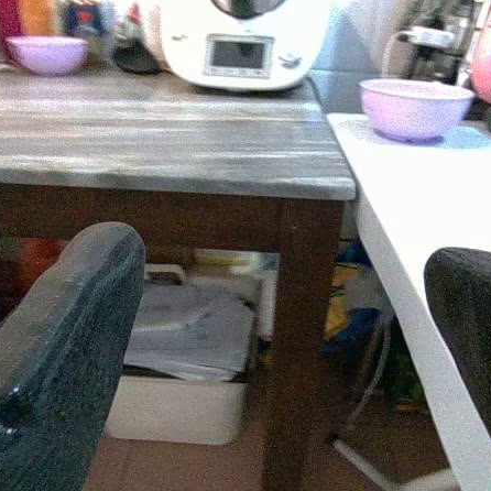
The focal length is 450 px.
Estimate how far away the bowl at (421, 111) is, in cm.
55.6
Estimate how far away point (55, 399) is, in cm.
6.1
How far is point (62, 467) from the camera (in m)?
0.07
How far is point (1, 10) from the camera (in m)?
0.91
